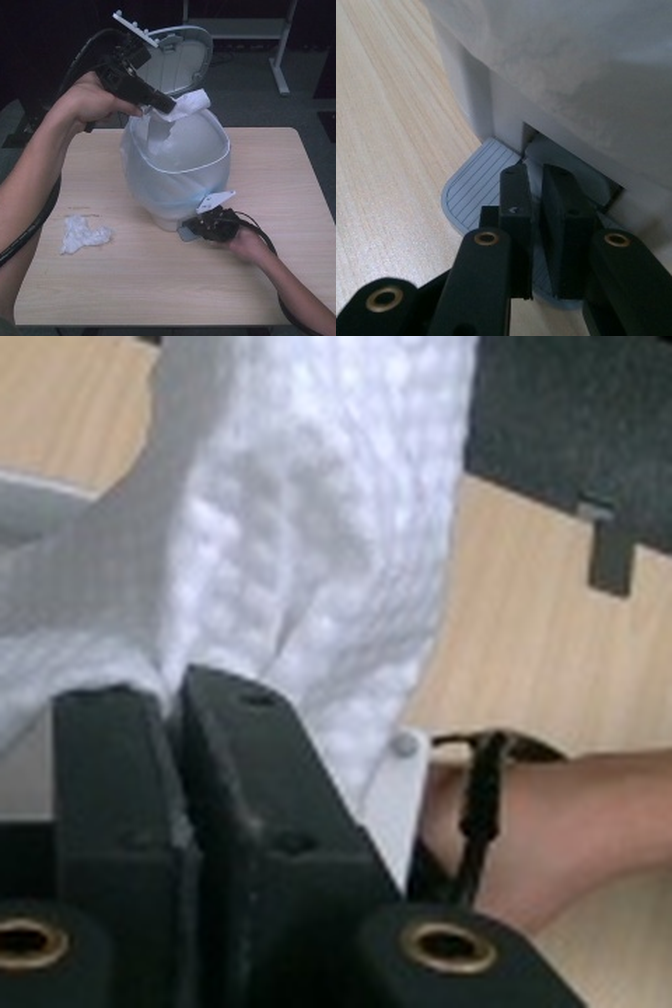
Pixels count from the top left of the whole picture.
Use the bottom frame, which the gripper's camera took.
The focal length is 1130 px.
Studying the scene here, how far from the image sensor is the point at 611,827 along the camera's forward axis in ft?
1.387

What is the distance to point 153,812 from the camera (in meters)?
0.084

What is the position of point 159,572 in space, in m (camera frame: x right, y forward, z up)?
(-0.020, 0.126, 0.011)

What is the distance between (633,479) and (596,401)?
0.133 m

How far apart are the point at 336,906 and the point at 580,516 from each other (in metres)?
0.585

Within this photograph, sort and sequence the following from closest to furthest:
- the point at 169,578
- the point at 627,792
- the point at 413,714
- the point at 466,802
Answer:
the point at 169,578
the point at 466,802
the point at 627,792
the point at 413,714

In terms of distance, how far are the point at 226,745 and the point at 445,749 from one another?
340 millimetres

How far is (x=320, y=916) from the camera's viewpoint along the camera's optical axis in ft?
0.260

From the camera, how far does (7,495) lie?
25.2 cm

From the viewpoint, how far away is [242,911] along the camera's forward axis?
0.258 ft

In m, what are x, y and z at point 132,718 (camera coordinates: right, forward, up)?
(-0.018, 0.101, -0.004)

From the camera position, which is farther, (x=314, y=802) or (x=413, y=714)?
(x=413, y=714)

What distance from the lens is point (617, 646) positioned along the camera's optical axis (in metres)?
0.601

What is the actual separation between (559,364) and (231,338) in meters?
1.641

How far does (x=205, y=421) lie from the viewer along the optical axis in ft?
0.419

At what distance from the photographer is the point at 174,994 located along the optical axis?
80mm

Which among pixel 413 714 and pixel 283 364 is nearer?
pixel 283 364

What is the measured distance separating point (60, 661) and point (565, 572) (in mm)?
514

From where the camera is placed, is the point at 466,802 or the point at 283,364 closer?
the point at 283,364

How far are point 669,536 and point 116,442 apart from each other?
3.793 ft

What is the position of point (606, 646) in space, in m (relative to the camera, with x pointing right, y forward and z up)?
(0.127, 0.599, 0.013)

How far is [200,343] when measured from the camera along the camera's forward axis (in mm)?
139

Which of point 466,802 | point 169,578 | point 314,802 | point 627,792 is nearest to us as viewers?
point 314,802
